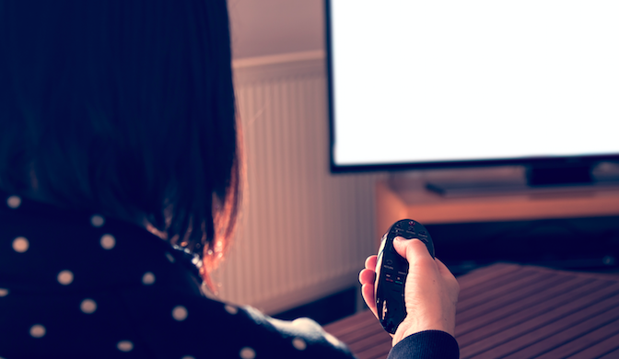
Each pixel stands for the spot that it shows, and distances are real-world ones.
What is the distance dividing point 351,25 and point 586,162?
0.77m

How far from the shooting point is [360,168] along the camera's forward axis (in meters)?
2.54

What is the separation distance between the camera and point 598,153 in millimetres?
2533

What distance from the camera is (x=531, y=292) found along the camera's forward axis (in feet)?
5.62

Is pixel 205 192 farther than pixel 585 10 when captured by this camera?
No

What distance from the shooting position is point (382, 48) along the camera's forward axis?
8.12 ft

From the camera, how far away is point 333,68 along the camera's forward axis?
248 centimetres

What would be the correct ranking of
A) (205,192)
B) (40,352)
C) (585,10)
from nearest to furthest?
(40,352), (205,192), (585,10)

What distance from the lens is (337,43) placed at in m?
2.47

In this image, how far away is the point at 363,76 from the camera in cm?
249

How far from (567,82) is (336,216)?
34.4 inches

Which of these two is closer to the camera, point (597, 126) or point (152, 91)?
point (152, 91)

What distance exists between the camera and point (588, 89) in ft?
8.18

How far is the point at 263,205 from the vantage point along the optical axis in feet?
8.93

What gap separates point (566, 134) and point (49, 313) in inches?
84.7

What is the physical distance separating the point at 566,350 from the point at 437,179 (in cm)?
132

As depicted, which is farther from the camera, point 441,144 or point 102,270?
point 441,144

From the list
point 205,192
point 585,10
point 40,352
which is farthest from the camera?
point 585,10

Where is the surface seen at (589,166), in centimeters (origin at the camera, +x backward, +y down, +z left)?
(-256, -4, -80)

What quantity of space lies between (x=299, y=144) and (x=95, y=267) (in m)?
2.20

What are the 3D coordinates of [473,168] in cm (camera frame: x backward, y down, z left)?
(-273, -3, -50)

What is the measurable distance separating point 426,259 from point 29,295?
527 mm

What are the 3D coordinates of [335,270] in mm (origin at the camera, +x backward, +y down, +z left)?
(-2979, 301, -87)
